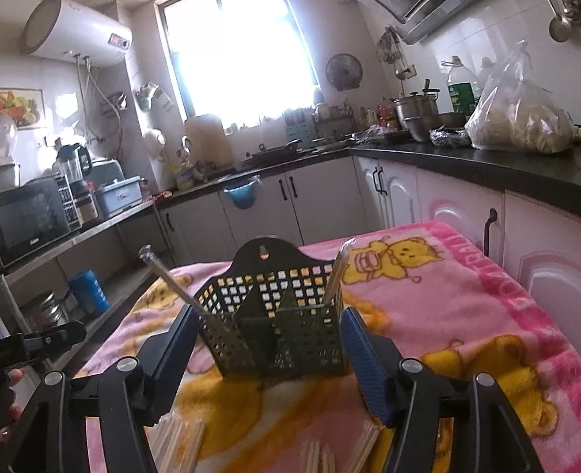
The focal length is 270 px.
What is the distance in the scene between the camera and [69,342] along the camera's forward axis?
163mm

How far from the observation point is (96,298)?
923mm

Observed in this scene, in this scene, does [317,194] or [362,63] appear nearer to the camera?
[317,194]

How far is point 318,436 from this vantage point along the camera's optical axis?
0.712 ft

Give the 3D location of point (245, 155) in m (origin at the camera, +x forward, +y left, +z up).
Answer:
(2.065, 0.350, 0.646)

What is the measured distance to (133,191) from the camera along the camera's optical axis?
4.763 ft

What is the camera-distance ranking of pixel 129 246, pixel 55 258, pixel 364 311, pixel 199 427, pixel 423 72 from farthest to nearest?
pixel 129 246 > pixel 423 72 > pixel 55 258 > pixel 364 311 > pixel 199 427

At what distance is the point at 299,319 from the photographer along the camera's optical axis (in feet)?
0.895

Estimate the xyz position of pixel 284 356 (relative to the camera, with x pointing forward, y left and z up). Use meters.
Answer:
(0.300, 0.006, -0.142)

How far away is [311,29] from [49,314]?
2.464 metres

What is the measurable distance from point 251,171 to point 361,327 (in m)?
1.612

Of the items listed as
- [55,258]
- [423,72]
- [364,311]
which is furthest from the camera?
[423,72]

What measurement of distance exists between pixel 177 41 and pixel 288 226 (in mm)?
1970

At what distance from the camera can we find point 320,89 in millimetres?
1903

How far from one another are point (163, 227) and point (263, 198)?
0.679 metres

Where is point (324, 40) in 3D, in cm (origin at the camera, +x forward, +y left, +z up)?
(175.2, -30.4, 157.2)

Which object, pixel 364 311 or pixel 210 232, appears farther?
pixel 210 232

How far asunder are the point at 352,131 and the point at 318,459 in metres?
2.004

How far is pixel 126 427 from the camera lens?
4.3cm

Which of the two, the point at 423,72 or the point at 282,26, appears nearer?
the point at 423,72

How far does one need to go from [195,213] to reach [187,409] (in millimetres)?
1480

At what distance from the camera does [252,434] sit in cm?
23.4

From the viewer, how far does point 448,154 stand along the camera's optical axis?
499 millimetres
